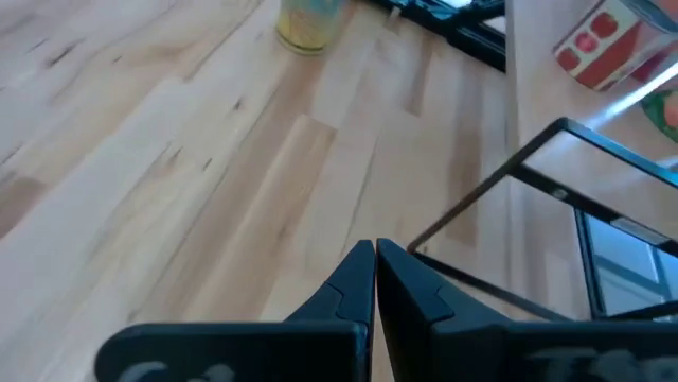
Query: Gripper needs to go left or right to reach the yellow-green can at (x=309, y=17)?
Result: left
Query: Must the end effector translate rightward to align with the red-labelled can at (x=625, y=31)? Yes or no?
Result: yes
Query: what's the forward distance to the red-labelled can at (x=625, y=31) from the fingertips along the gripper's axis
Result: 188 millimeters
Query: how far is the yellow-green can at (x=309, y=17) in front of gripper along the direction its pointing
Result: 334 millimeters
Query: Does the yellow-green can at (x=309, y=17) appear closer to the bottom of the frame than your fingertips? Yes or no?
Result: no
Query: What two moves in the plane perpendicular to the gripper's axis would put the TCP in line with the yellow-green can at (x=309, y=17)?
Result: left 48 millimeters / up 111 millimeters
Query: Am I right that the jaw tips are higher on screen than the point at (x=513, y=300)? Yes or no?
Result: yes
